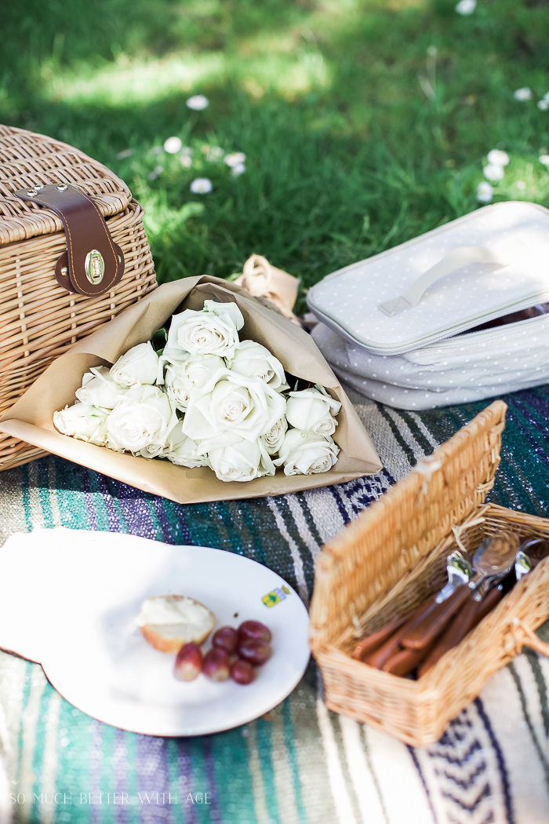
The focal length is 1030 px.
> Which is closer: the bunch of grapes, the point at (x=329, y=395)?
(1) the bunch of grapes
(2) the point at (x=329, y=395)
1
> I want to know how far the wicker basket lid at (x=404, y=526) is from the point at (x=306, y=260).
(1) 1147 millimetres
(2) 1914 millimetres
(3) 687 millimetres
3
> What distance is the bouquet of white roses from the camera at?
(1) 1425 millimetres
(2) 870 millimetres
2
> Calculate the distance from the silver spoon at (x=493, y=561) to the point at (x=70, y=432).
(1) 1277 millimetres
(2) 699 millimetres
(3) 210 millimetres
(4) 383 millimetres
4
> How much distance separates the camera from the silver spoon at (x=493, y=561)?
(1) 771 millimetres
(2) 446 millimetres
1
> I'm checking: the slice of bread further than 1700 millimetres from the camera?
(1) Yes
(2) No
2
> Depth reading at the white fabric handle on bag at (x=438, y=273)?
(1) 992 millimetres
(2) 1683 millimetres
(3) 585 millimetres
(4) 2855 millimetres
1
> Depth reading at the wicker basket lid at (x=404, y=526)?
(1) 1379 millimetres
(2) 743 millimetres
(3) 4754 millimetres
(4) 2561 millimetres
2
